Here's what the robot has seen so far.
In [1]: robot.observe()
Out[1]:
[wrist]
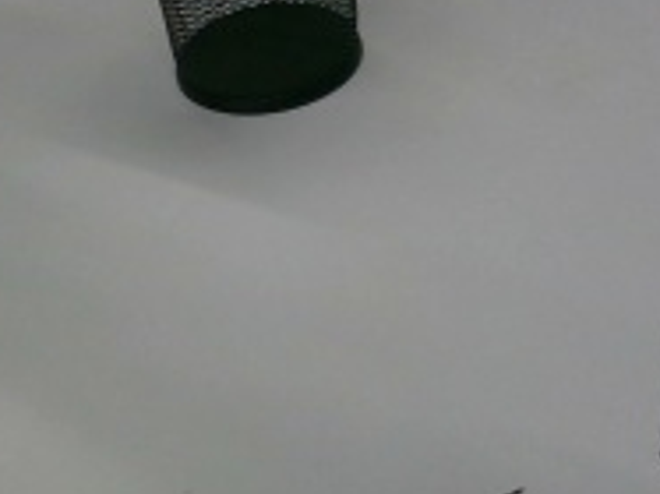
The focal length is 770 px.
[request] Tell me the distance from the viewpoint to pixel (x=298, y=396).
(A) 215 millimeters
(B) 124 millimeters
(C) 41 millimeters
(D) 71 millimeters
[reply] A
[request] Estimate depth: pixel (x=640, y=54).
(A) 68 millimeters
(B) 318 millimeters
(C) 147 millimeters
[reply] B
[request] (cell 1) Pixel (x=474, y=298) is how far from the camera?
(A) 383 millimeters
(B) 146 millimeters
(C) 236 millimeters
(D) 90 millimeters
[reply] C
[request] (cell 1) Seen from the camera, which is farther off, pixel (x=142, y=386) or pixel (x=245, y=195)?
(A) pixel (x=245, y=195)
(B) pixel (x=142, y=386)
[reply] A
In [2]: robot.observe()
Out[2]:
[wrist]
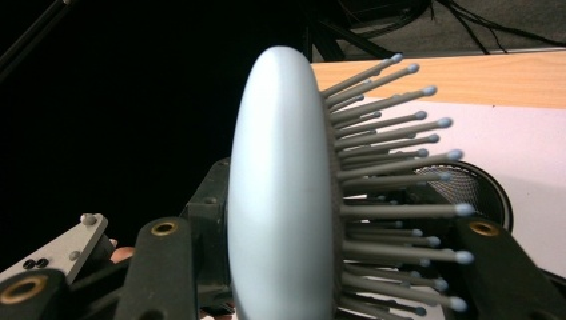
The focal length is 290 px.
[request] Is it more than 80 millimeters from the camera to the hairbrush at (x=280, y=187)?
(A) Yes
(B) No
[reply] B
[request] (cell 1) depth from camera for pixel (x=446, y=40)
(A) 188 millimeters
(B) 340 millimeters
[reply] B
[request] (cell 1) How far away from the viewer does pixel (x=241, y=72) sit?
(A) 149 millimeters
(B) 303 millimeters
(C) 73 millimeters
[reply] B
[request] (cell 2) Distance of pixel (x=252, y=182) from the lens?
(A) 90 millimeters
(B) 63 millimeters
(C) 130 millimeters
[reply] B
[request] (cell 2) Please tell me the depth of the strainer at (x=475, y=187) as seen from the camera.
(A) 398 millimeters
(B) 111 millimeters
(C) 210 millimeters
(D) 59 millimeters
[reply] C
